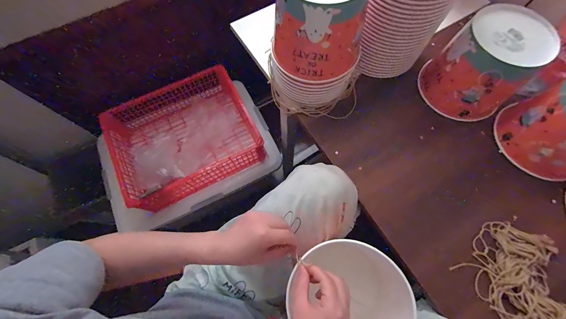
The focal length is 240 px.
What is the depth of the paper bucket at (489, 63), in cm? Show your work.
Edges: (438, 113), (539, 14)
Real size: about 25.7 cm
Size in the image = sqrt((539 - 438)^2 + (113 - 14)^2) = 141 px
Distance = focal length * real size / size in the image = 240 * 25.7 / 141 = 43.7 cm
